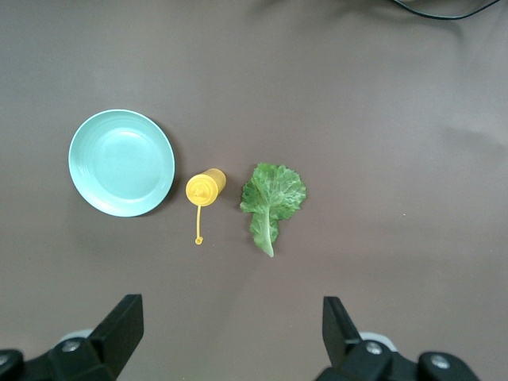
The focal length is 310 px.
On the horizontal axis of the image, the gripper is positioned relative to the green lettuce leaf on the left.
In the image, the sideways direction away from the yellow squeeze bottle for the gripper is right.
